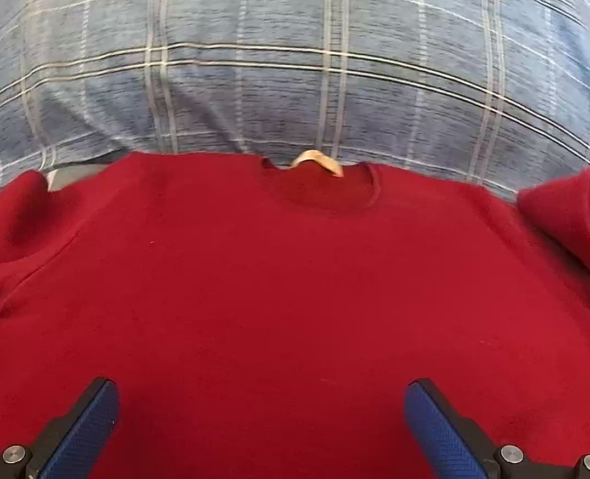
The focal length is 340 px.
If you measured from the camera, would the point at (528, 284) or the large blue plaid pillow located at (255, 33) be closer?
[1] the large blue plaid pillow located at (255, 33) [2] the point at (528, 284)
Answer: [2] the point at (528, 284)
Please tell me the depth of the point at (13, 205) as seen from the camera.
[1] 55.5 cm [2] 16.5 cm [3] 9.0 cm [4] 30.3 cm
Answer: [2] 16.5 cm
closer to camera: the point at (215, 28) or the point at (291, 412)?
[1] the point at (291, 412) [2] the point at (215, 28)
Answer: [1] the point at (291, 412)
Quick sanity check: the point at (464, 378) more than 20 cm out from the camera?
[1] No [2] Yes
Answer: [1] No
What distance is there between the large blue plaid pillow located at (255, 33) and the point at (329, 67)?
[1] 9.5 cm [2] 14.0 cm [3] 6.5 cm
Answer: [3] 6.5 cm
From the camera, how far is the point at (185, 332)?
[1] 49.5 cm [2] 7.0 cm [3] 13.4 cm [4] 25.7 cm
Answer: [3] 13.4 cm
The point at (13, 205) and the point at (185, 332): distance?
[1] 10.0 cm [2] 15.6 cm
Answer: [2] 15.6 cm
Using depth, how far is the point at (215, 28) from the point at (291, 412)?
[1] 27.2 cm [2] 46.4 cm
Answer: [1] 27.2 cm
